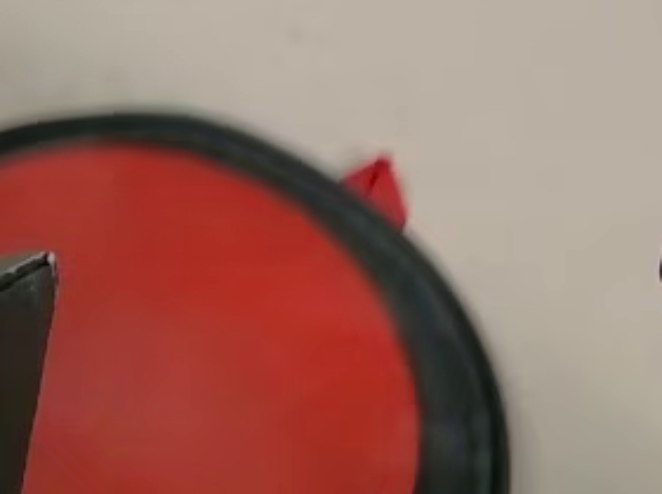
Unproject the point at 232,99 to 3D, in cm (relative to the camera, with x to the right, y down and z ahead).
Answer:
(-2.9, -4.2, 26.4)

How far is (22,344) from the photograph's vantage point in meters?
0.090

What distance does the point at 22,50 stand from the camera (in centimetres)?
26.1

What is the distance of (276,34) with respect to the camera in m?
0.280

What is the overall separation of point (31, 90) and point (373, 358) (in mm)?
122

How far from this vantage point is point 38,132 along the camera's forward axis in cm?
23.9

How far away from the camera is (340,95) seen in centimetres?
27.2

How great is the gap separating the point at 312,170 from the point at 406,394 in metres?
0.065

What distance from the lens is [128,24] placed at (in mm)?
273

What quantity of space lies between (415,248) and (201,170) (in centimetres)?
5.9

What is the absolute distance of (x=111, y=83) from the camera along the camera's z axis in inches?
10.23

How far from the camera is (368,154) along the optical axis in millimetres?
262

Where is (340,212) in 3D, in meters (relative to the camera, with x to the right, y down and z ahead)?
(0.002, -0.009, 0.242)

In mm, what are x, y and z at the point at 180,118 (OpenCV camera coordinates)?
(-41, -35, 249)

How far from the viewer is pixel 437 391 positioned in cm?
22.0
